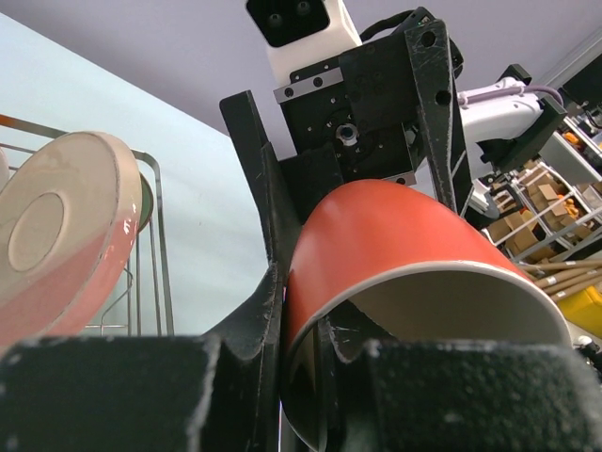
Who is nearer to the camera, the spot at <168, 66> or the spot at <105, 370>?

spot at <105, 370>

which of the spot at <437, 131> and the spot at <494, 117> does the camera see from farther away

spot at <494, 117>

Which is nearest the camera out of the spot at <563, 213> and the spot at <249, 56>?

spot at <249, 56>

